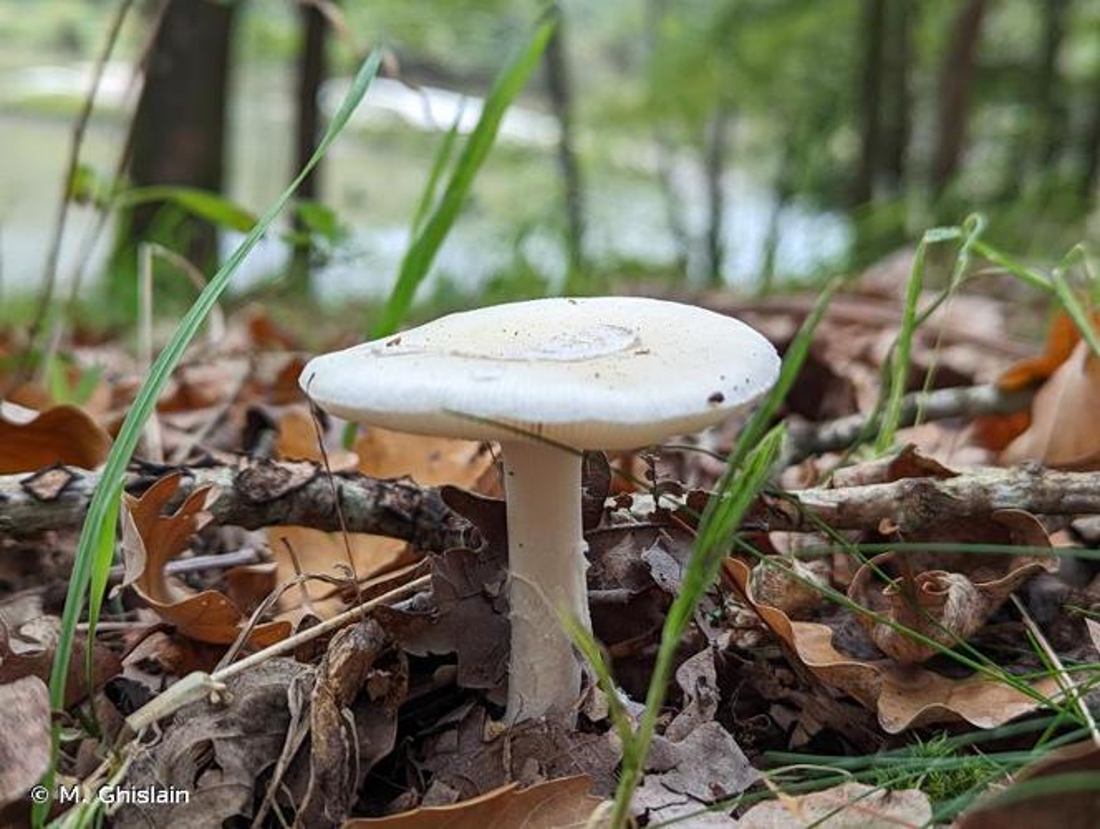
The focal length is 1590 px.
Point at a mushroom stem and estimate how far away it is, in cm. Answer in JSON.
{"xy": [542, 577], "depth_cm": 30.5}
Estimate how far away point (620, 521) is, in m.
0.349
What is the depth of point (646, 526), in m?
0.340
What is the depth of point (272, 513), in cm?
35.0
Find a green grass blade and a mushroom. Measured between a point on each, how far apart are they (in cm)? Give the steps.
Green grass blade: at (144, 405), depth ~ 28.8 cm
Mushroom: at (549, 430), depth ~ 26.3 cm
Difference across the image ~ 7.3 cm
Depth difference = 28.8 - 26.3 = 2.5 cm
Distance = sqrt(difference across the image**2 + depth difference**2) = sqrt(7.3**2 + 2.5**2) = 7.7 cm
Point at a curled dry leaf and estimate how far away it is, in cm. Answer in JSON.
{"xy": [893, 678], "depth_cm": 31.4}
